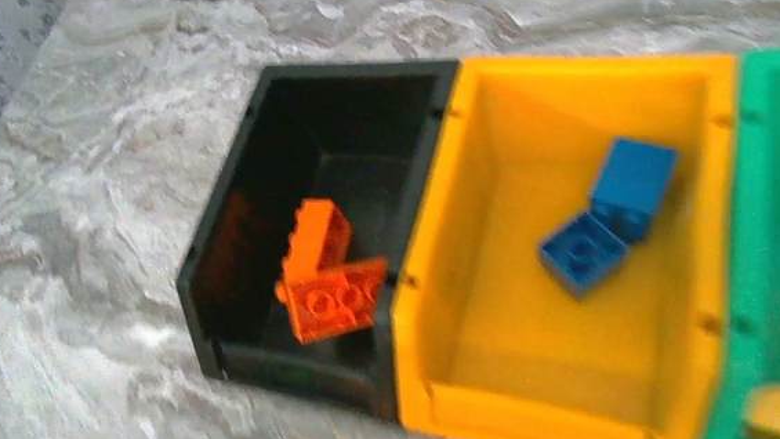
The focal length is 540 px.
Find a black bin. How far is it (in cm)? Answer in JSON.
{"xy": [344, 134], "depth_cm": 34.5}
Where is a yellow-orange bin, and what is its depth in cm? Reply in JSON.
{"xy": [510, 365], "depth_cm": 28.0}
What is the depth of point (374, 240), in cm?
33.6
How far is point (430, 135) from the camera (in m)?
0.26
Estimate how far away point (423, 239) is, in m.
0.24
